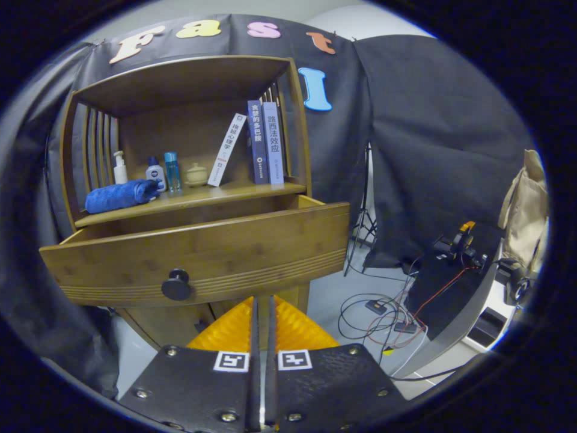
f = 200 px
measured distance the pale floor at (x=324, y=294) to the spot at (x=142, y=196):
37.4 in
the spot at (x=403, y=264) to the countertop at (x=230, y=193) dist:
46.5 in
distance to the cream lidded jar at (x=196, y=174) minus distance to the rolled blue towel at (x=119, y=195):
8.9 in
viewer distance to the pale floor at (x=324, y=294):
37.2 in
